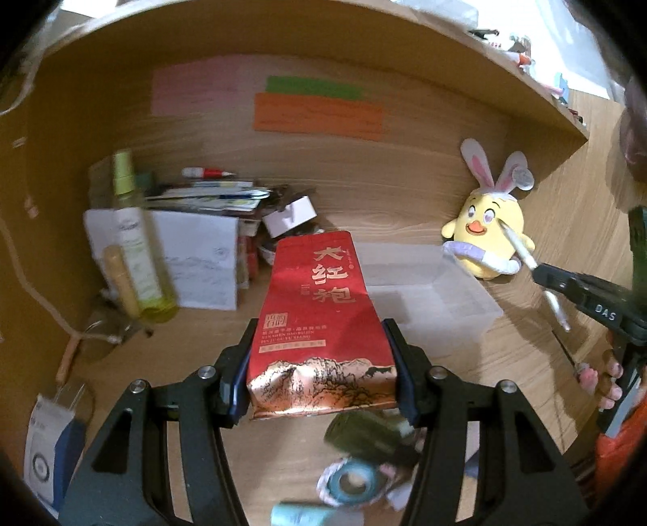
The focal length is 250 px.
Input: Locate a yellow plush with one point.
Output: column 489, row 239
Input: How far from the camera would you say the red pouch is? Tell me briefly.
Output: Somewhere near 4.1 in.
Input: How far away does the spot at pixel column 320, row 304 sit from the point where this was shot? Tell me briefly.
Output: Roughly 4.4 in.
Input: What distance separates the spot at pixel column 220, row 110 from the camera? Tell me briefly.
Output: Looks like 12.0 in.
